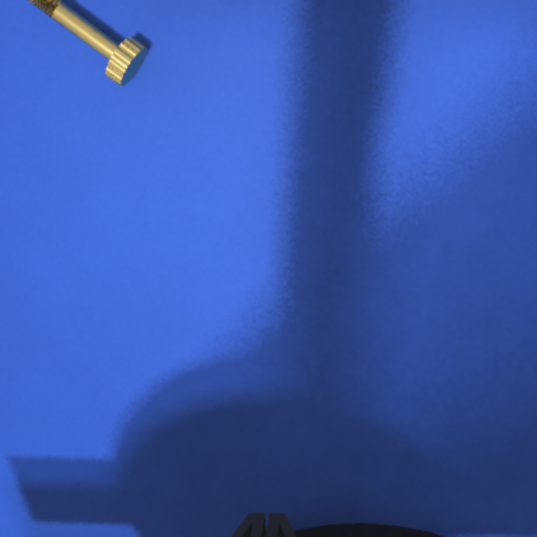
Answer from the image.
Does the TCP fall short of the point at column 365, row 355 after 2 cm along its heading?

no

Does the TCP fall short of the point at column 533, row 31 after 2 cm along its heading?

no

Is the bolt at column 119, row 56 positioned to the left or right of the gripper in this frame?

left

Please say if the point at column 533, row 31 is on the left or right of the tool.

right

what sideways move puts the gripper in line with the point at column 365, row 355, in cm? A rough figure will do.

2 cm right

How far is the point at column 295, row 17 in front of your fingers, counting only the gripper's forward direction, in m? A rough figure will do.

0.01 m

